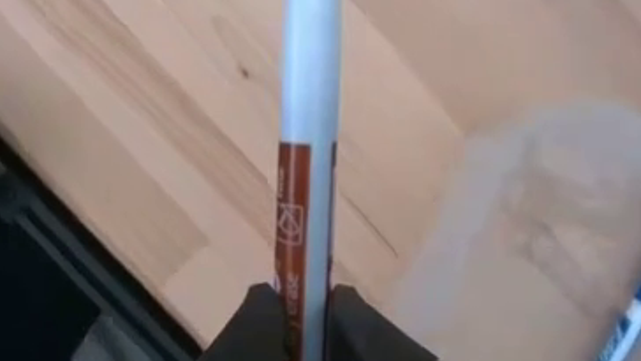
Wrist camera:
Q: Does the surface at 97,141 sit beyond the 13 centimetres mark from the camera? Reply YES or NO.
A: YES
Q: Tell me how far into the scene the surface at 495,14 sits, measured from the camera. (Unit: centimeters) A rough figure will do. Don't use digits.
A: Thirty centimetres
Q: need distance the surface at 511,118 to the surface at 106,64
(Unit: centimeters) A rough figure will do. Don't use digits.
A: Twenty-two centimetres
